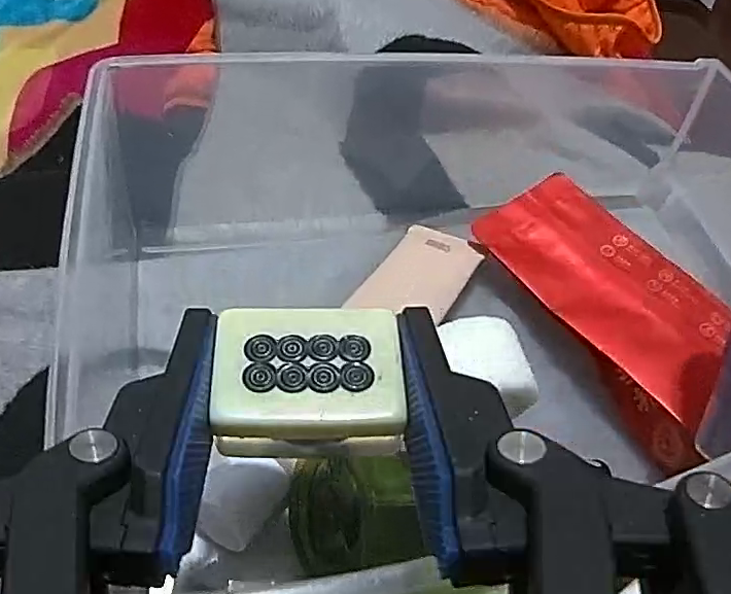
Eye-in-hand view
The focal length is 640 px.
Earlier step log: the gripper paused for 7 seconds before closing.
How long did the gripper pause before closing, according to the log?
7 seconds
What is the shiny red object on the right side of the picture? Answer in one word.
Packet
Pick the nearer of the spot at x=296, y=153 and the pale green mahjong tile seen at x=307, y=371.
pale green mahjong tile seen at x=307, y=371
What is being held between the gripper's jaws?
A mahjong tile with eight circles
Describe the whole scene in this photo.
A black gripper with blue inner pads holds a pale tile over a clear plastic bin. Inside the bin are a red packet, a flat beige item, some white objects and something green. Colourful fabric lies behind the bin.
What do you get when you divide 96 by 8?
Dividing 96 by 8 gives 12.
